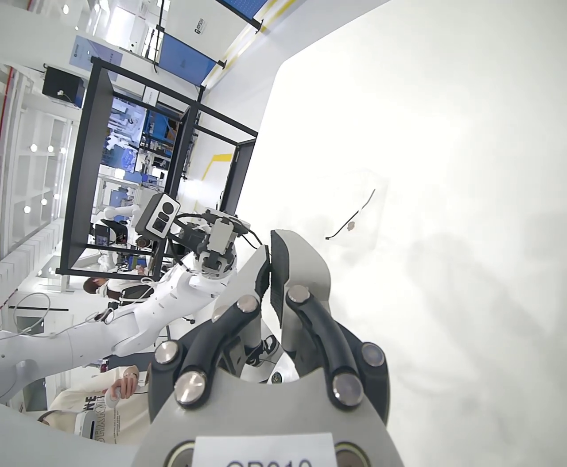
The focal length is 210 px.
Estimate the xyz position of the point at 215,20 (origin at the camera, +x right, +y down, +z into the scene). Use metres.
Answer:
(-0.695, -2.389, 2.207)

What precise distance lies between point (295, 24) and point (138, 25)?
3511mm

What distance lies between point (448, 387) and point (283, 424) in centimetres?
22.8

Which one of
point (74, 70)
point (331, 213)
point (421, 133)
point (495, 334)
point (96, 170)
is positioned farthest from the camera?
point (74, 70)

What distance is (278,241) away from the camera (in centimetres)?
10.9

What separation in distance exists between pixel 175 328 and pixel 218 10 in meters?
3.572

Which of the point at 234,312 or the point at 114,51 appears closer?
the point at 234,312

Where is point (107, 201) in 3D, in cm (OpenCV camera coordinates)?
(-280.4, -49.3, 341.8)

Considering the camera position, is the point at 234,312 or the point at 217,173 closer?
the point at 234,312

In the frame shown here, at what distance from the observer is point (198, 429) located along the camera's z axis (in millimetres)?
50

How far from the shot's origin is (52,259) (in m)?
3.076

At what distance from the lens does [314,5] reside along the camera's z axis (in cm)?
154.9

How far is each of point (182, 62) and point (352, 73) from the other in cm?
355.6

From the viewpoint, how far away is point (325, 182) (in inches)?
14.34

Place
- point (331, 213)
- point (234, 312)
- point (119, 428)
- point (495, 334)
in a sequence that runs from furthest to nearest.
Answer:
point (119, 428) > point (331, 213) > point (495, 334) > point (234, 312)

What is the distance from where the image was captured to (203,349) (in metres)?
0.065

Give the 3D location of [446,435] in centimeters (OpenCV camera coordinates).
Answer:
(15.6, 18.7, 17.5)

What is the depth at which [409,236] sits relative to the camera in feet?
0.782

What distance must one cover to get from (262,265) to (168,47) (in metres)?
3.736

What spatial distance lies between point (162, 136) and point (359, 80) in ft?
12.884

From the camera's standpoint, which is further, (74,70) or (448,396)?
(74,70)

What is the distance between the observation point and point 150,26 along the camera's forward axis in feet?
10.927

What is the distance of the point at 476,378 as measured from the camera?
16.8 centimetres
